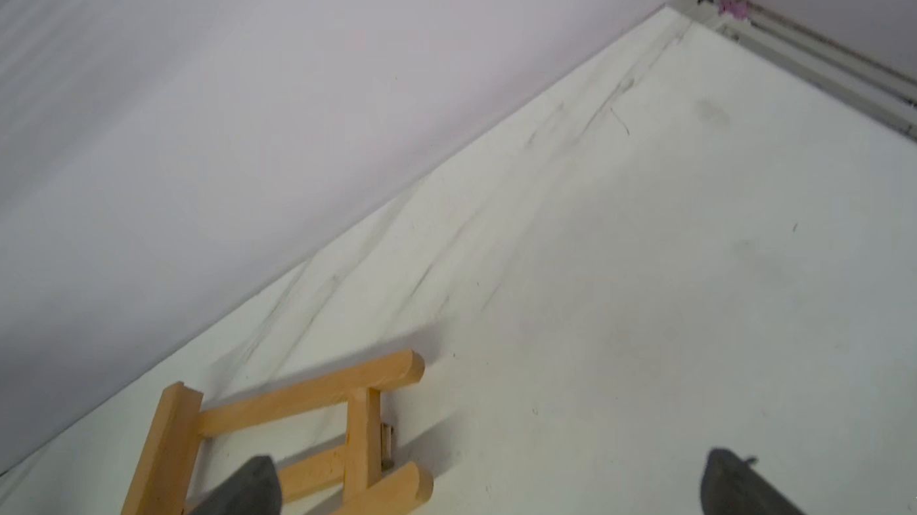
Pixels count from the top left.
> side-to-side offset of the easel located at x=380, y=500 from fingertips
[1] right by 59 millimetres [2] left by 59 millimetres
2
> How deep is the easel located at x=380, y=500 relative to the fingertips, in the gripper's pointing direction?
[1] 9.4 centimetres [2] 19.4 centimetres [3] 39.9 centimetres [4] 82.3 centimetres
1
